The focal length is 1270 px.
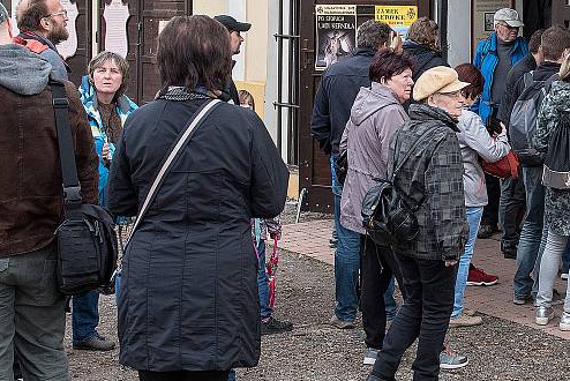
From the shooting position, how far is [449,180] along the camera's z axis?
5.78 m

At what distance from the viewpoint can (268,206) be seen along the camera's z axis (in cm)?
433

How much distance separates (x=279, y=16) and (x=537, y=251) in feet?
15.9

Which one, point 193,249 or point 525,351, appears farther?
point 525,351

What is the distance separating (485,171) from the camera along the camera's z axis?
24.5 feet

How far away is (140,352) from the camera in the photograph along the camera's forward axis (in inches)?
166

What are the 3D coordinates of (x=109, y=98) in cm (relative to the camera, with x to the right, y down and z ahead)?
(-91, -48, 658)

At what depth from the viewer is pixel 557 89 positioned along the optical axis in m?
7.19

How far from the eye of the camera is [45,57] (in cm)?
622

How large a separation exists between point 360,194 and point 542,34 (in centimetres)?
222

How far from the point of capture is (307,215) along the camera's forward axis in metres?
11.4

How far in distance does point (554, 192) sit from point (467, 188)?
0.59 m

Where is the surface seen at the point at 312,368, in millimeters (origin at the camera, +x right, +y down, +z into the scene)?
(144, 943, 6714)

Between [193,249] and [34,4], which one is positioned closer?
[193,249]

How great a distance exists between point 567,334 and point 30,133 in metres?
3.98

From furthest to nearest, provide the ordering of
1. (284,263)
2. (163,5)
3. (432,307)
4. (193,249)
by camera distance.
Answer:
(163,5) → (284,263) → (432,307) → (193,249)

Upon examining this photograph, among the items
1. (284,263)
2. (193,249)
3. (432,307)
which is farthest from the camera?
(284,263)

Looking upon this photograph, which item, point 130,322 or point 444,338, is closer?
point 130,322

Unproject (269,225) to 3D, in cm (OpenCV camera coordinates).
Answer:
(-9, 20, 736)

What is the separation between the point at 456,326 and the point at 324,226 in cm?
342

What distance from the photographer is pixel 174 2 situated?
1377 centimetres

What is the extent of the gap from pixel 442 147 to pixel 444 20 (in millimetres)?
4716

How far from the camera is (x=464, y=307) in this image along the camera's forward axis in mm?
7941
